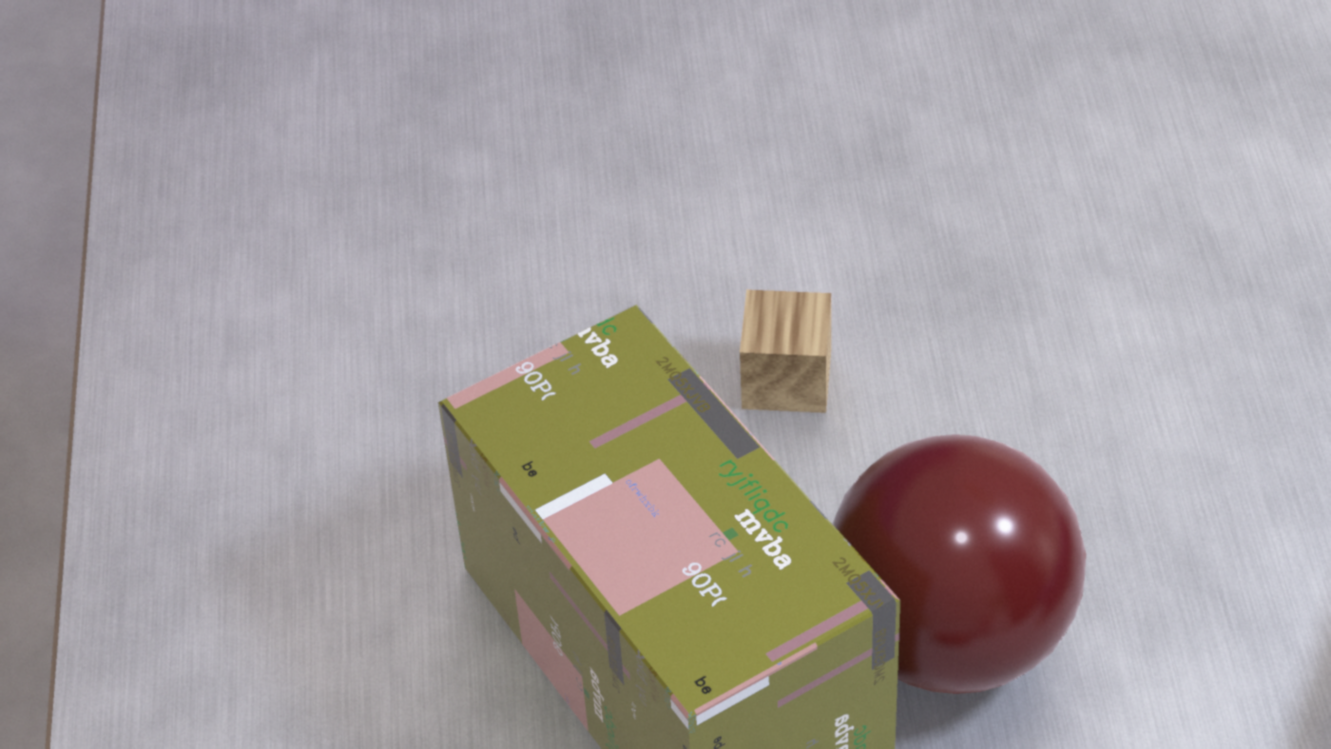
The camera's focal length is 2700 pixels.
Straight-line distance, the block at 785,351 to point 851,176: 108 millimetres.
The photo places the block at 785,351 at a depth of 812 millimetres.
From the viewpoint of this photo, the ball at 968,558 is 708 millimetres away.
